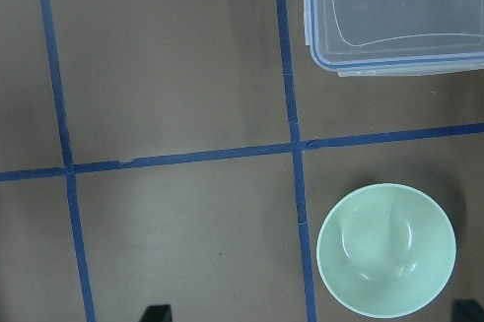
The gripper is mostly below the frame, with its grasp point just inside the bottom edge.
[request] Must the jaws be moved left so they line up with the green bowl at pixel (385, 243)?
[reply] no
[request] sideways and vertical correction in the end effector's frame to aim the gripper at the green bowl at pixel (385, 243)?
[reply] right 10.7 cm; down 8.3 cm
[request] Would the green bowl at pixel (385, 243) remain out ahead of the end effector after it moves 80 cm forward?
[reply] no
